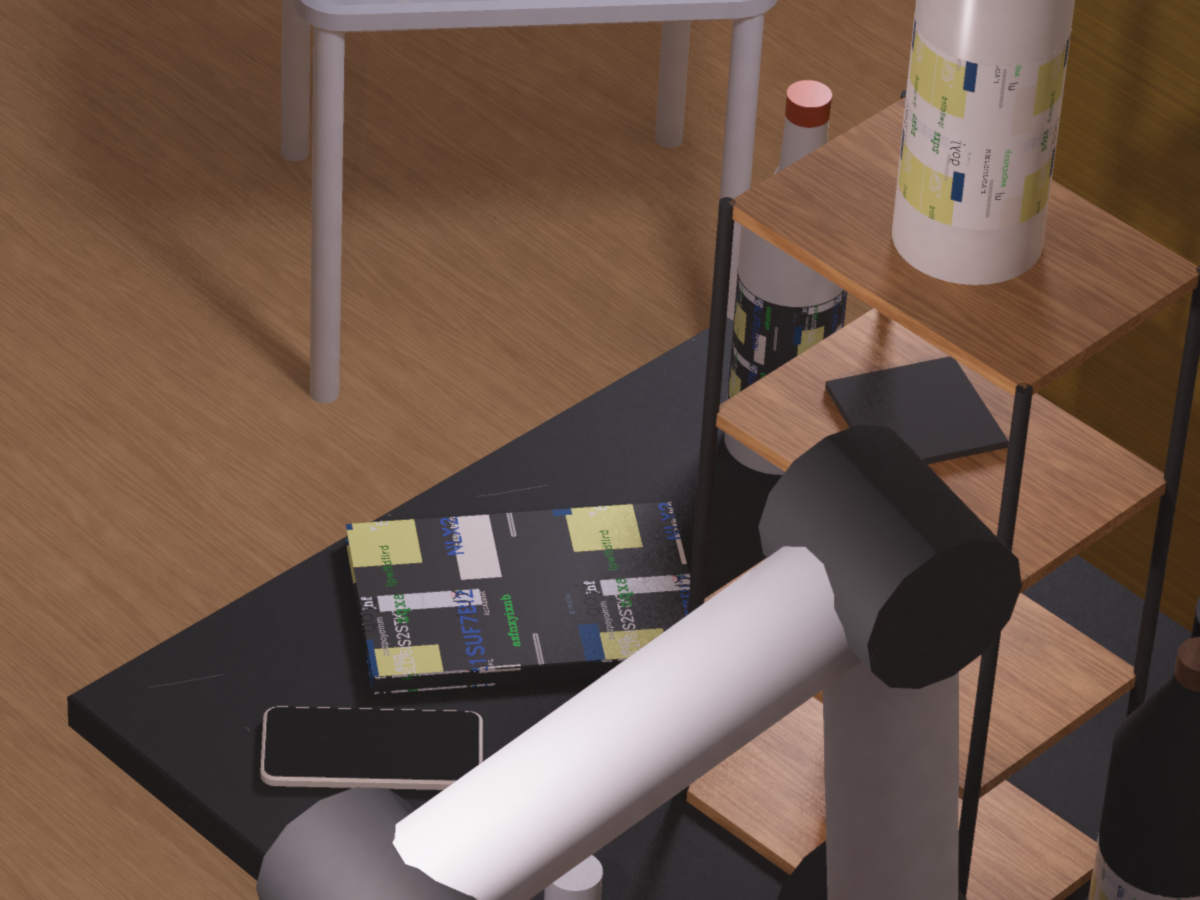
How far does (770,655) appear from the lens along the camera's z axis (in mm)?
2618

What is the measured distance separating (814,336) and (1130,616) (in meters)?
0.286

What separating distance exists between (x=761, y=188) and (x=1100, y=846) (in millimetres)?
445

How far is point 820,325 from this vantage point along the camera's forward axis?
3400mm

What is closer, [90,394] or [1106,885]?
[1106,885]

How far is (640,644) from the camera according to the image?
10.887 feet

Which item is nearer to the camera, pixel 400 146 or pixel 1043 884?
pixel 1043 884

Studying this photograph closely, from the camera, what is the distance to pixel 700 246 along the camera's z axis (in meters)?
4.942

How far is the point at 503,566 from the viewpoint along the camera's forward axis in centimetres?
337.2

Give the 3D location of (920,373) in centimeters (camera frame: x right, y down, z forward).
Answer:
(19.5, -4.7, 304.7)

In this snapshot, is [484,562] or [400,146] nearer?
[484,562]

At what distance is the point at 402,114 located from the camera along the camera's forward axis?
200.23 inches

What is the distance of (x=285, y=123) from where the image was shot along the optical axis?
4.992 m

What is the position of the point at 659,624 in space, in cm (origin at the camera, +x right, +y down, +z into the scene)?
(4.0, 11.6, 333.4)

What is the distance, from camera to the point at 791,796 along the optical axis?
10.572 ft

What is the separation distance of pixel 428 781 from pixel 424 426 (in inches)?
59.52

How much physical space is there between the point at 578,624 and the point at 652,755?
709mm

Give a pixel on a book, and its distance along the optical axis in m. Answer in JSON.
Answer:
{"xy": [514, 594], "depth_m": 3.351}
